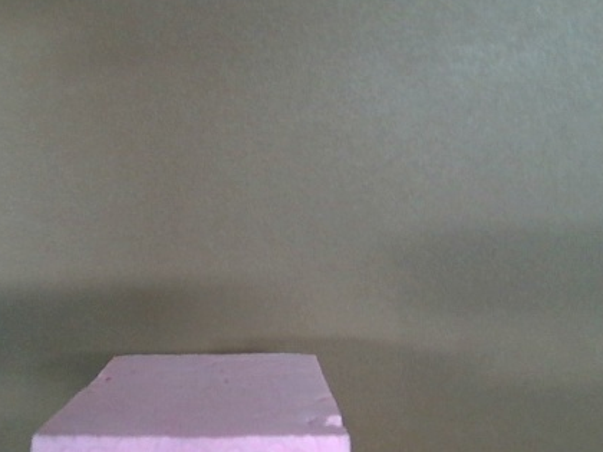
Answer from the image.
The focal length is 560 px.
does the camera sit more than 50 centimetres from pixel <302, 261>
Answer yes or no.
no
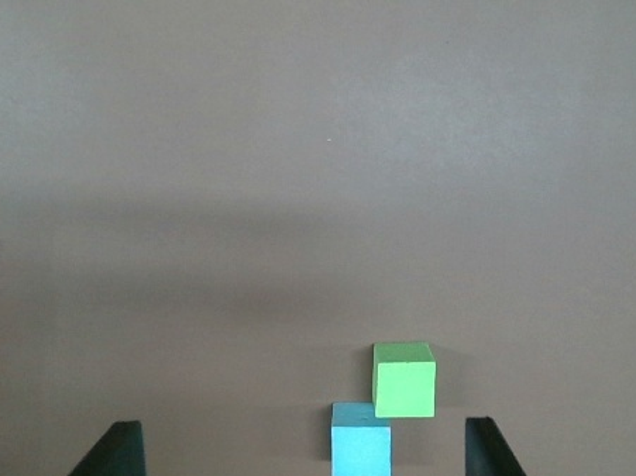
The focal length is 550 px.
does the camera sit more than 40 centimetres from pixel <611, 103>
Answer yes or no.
yes
